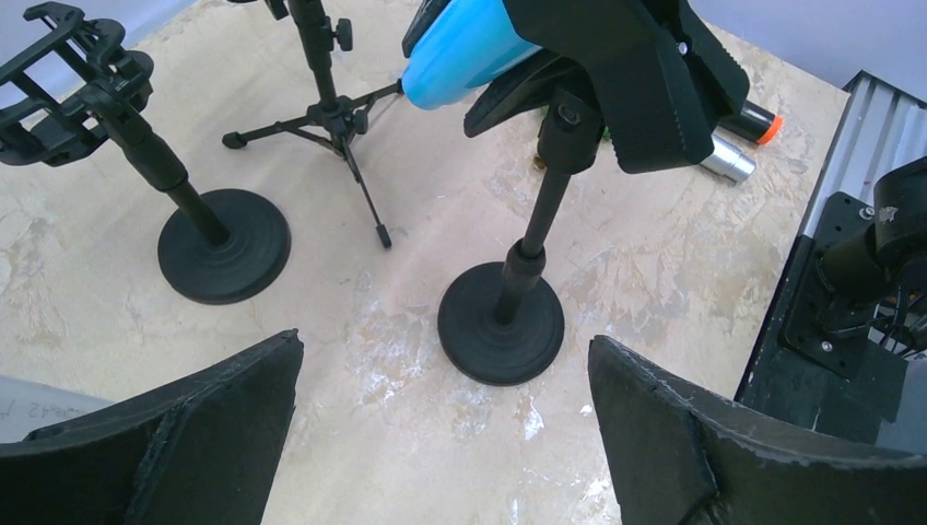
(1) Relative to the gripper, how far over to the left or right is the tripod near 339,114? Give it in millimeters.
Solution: Around 105 mm to the left.
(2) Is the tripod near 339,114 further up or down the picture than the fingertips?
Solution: In the picture, the tripod near 339,114 appears further up.
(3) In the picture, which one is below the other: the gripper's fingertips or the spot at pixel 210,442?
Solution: In the picture, the spot at pixel 210,442 is below the gripper's fingertips.
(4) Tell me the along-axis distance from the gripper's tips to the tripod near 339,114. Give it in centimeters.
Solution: The tripod near 339,114: 29.0 cm.
